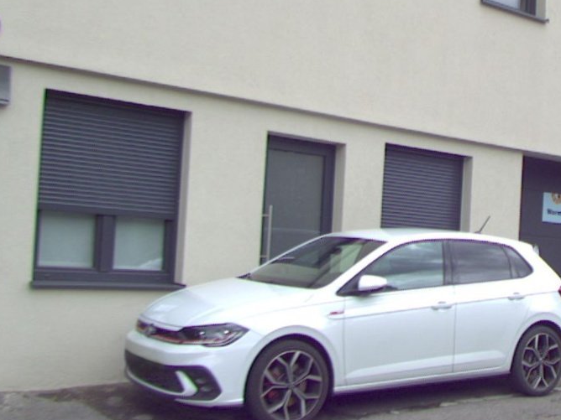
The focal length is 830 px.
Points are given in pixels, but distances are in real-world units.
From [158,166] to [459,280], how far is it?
2.99 metres

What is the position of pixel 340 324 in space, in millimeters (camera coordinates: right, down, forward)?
(467, 834, 6288)

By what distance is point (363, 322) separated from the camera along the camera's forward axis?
20.8 feet

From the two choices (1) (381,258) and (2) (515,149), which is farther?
(2) (515,149)

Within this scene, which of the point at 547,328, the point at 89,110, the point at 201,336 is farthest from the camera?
the point at 89,110

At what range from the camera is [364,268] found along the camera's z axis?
6573 millimetres

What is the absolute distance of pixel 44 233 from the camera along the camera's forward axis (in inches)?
304

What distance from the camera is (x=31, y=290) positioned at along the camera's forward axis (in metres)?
7.36

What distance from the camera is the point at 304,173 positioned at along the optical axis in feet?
28.9

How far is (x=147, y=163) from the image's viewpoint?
797 centimetres

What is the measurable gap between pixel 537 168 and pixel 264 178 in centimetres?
439

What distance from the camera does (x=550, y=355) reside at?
23.8ft

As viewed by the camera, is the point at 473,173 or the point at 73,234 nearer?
the point at 73,234

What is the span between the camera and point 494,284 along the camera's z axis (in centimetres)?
709

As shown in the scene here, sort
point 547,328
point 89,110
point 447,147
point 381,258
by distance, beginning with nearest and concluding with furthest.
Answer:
point 381,258 < point 547,328 < point 89,110 < point 447,147

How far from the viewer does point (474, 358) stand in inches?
271

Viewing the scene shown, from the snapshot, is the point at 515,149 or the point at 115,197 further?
the point at 515,149

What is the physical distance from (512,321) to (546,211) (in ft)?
14.2

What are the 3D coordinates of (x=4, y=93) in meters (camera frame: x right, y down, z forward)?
(-2.16, -0.90, 7.20)

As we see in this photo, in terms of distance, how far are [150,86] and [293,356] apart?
3.00m

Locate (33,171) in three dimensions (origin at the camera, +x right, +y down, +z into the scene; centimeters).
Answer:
(-200, -30, 738)

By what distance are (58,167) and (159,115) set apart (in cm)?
101

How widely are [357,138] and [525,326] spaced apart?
2.82 meters
